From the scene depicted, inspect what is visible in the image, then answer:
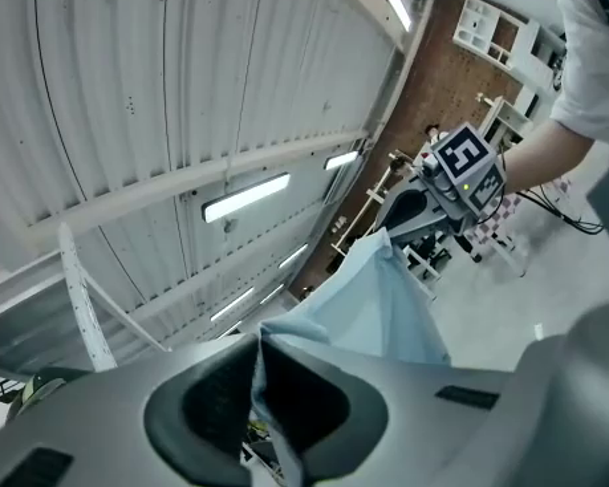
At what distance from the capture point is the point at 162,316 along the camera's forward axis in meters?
2.81

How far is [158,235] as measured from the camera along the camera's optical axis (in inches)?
67.88

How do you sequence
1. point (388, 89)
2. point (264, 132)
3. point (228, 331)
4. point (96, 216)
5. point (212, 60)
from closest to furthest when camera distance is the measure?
point (96, 216)
point (212, 60)
point (264, 132)
point (388, 89)
point (228, 331)

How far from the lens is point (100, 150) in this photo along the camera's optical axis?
78.2 cm

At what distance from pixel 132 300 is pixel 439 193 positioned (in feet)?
10.10

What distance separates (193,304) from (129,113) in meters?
3.51

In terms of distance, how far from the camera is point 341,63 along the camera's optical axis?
215.2 centimetres

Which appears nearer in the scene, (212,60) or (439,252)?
(212,60)

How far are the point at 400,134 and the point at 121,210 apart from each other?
520.9 centimetres

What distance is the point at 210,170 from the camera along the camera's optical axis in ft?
5.11

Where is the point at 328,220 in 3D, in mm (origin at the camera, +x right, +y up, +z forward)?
(643, 596, 5402)

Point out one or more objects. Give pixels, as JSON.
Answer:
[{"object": "cloth", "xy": [372, 315]}]

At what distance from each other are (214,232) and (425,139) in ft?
15.24

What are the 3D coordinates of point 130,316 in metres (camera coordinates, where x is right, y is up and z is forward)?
(-2.349, -1.095, 2.055)

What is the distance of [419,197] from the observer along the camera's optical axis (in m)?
0.29

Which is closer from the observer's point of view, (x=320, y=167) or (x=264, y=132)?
(x=264, y=132)

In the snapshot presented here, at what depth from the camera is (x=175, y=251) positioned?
6.949 ft

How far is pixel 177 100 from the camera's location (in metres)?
1.02
